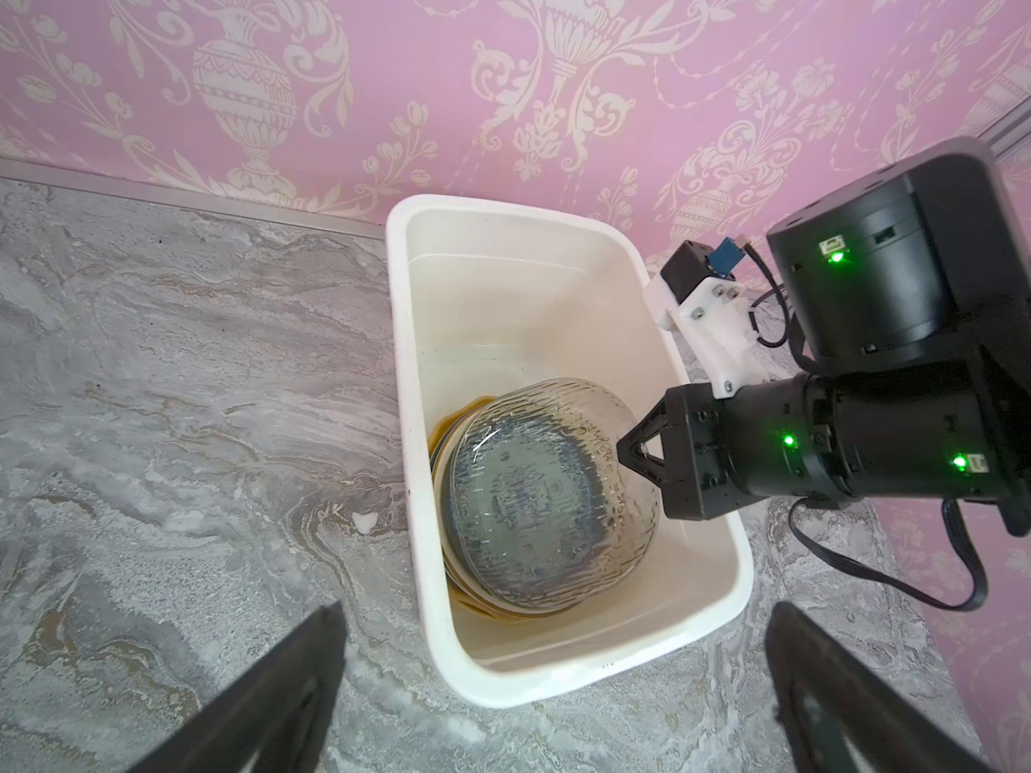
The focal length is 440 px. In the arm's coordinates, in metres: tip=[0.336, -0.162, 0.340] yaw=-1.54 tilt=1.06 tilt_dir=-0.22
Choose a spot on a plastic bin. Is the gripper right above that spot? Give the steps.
Plastic bin: pixel (403, 335)
Going straight down, the gripper lands at: (426, 649)
Gap right in the picture ≈ -0.037 m
Gap up in the picture ≈ 0.163 m
Picture right, in the arm's axes = (cos(yaw), sin(yaw)) = (cos(-1.54), sin(-1.54)) = (0.031, -1.000)
Picture up, in the arm's axes = (-sin(yaw), cos(yaw)) = (1.000, 0.031)
Move = gap right × picture right + gap up × picture up = -0.037 × (0.031, -1.000) + 0.163 × (1.000, 0.031) = (0.162, 0.042) m
Goal = tip + move = (0.336, -0.162) + (0.162, 0.042) = (0.498, -0.120) m
Length of the move = √(0.162² + 0.042²) = 0.167 m
Lined up (within 0.02 m)? 0.167 ≥ 0.02, so no
